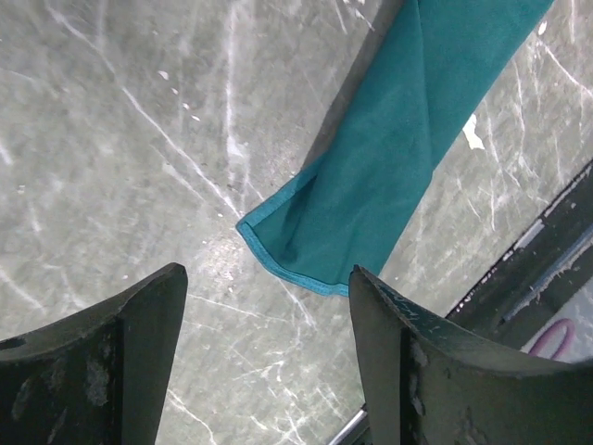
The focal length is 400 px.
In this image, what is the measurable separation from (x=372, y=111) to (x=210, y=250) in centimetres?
14.4

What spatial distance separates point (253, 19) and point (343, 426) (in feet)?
1.262

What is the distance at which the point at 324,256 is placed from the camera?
0.277m

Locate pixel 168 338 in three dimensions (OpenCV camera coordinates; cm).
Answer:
(-4.1, 3.8, 12.7)

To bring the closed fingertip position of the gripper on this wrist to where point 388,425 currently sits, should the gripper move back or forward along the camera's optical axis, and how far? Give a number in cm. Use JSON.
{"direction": "back", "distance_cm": 5.2}

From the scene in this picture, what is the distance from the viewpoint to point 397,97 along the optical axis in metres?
0.247

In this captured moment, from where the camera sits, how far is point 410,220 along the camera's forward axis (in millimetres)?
326

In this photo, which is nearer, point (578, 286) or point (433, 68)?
point (433, 68)

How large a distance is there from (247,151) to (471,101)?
0.498ft

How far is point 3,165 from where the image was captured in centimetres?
22.2

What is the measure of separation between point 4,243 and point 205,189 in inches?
5.04

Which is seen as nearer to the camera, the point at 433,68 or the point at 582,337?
the point at 433,68

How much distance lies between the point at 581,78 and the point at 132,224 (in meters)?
0.354

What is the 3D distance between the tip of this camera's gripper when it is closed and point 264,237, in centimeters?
13.4

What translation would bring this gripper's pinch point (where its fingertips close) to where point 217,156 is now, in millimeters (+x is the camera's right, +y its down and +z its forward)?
(-40, -61, 109)

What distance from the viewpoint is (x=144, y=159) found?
0.803 ft

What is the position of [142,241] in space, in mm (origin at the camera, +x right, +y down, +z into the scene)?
(-104, 13, 266)

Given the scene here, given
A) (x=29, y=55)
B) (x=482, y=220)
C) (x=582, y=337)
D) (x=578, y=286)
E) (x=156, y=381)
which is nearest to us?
(x=156, y=381)

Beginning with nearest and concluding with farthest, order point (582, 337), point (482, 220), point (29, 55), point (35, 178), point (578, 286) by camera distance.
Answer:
point (29, 55) < point (35, 178) < point (482, 220) < point (578, 286) < point (582, 337)

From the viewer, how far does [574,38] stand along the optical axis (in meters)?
0.301

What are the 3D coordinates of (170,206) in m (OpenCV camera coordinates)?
(-0.084, -0.011, 0.261)

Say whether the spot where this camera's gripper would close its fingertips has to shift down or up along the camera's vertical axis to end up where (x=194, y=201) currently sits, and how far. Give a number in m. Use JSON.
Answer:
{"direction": "up", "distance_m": 0.032}

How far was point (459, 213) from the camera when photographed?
33.9cm

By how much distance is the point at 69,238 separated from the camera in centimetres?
25.0

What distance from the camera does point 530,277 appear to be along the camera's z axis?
0.397m

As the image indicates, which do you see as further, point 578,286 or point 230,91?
point 578,286

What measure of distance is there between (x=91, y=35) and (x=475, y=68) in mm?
229
